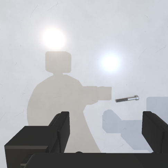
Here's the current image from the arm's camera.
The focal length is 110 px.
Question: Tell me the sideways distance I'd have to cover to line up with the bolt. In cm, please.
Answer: right 5.7

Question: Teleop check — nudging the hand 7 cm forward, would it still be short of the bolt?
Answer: yes

